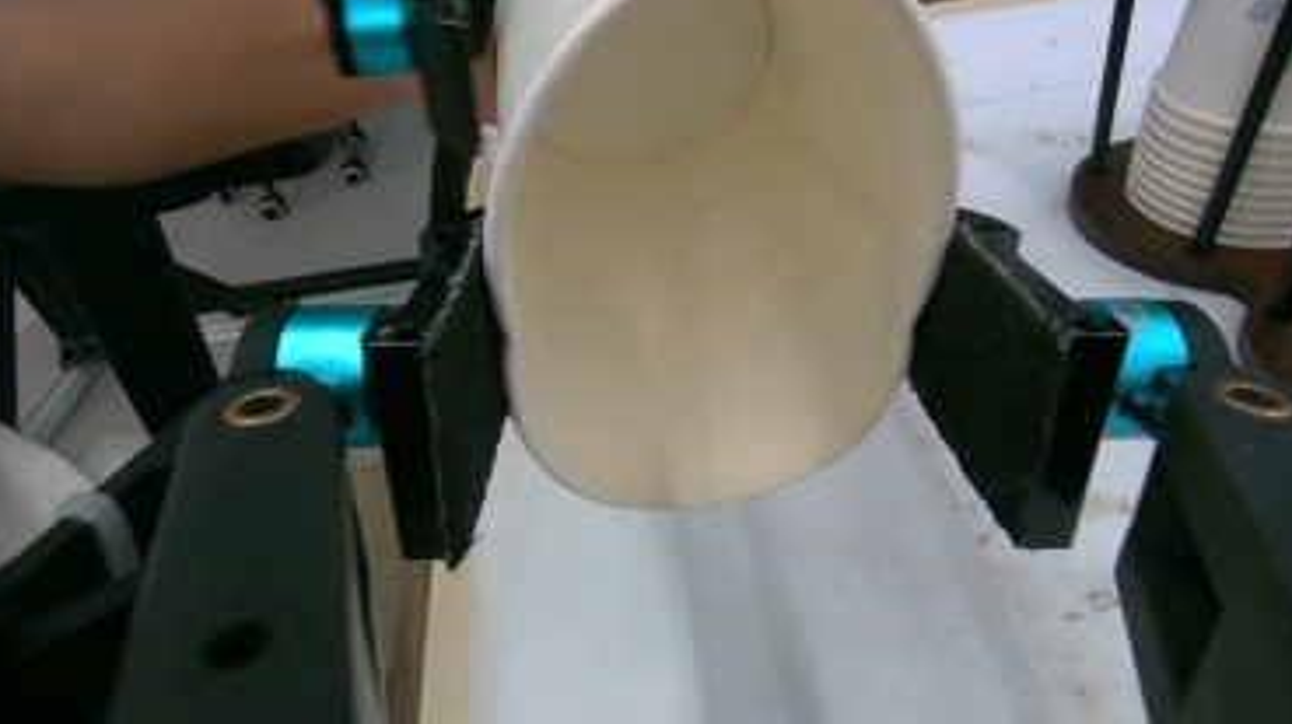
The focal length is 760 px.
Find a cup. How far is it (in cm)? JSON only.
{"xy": [719, 201], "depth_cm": 15.4}
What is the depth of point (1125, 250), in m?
0.29
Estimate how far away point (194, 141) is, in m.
0.35
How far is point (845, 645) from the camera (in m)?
0.19
